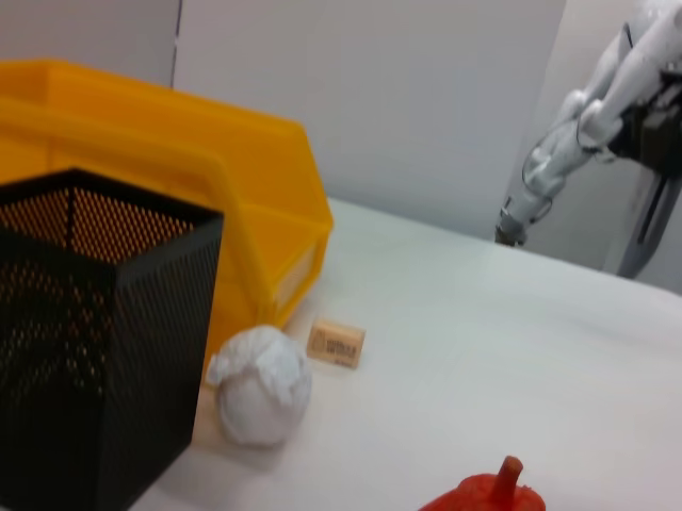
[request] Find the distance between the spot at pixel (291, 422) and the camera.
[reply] 28.8 cm
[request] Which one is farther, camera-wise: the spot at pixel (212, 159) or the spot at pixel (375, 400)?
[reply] The spot at pixel (375, 400)
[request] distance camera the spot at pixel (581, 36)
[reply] 226.4 cm
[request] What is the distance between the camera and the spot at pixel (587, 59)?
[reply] 228.2 cm
